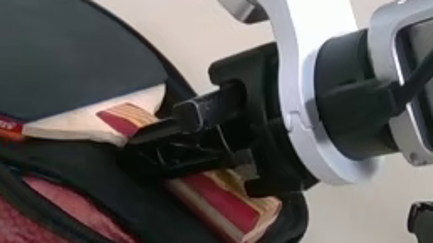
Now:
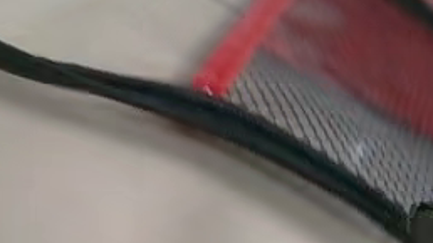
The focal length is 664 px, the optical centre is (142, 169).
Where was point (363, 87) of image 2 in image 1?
out of view
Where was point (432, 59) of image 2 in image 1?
out of view
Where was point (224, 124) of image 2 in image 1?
out of view
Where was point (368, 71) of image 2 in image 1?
out of view
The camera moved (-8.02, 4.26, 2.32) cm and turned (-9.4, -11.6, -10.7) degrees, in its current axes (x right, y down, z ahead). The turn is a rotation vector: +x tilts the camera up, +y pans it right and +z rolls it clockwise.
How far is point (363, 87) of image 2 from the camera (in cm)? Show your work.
In image 1: out of view, so can't triangulate
Depth ≈ 22.7 cm
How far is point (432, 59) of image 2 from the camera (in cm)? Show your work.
In image 1: out of view, so can't triangulate
Depth ≈ 25.2 cm
